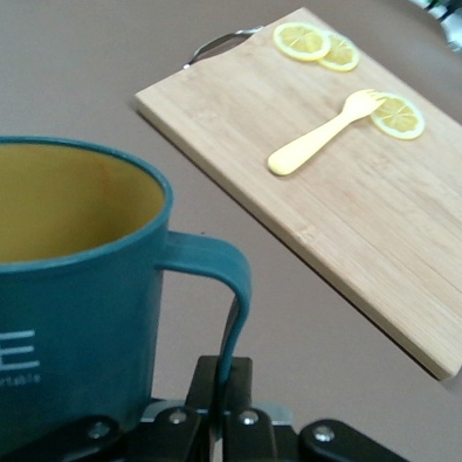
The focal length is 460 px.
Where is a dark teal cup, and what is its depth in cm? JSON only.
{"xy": [23, 248], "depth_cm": 14.8}
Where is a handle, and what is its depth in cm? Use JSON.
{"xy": [289, 157], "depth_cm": 37.2}
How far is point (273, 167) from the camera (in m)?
0.364
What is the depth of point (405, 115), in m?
0.438
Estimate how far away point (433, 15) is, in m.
0.558
